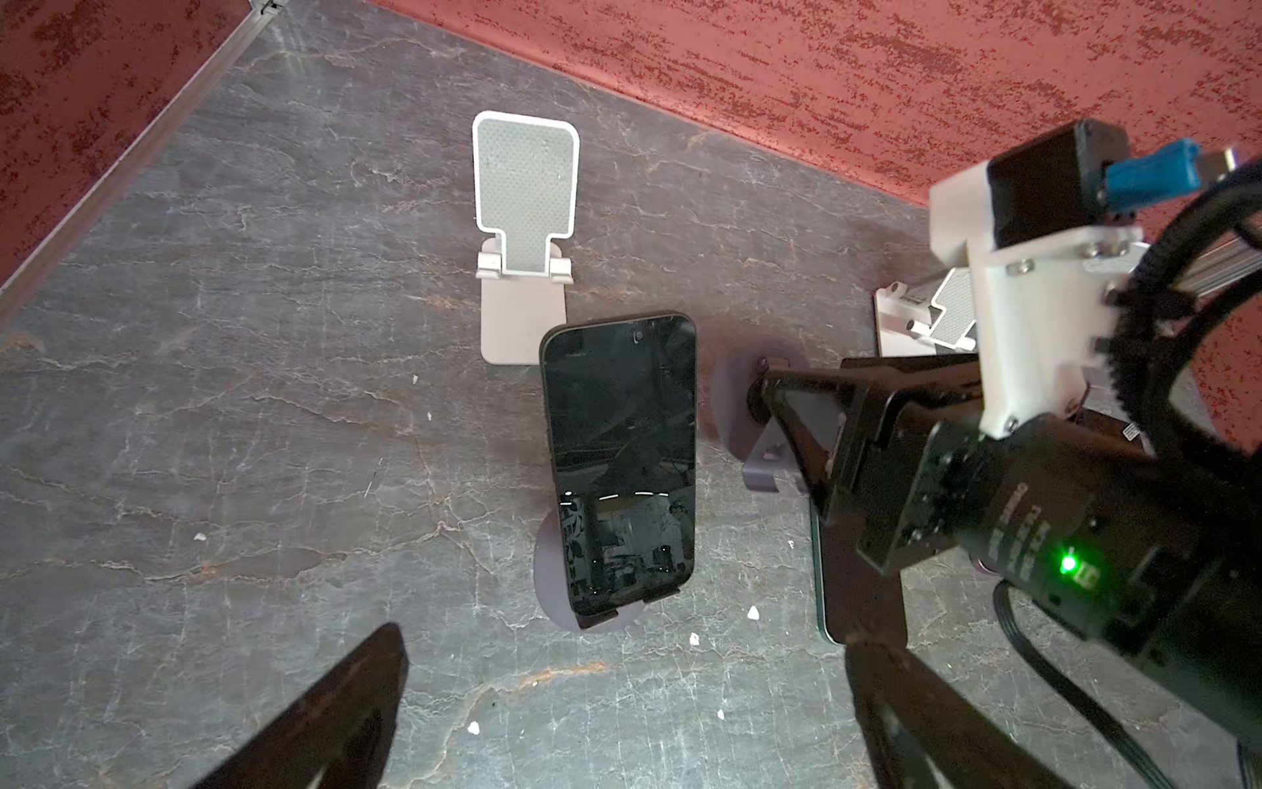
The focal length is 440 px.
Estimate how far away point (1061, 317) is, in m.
0.152
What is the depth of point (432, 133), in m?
0.413
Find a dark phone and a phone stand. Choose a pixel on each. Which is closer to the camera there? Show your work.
Dark phone: at (620, 368), depth ~ 19.3 cm
Phone stand: at (523, 149), depth ~ 28.2 cm
Depths: 19.3 < 28.2
Closer to the camera: dark phone
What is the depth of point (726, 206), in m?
0.472
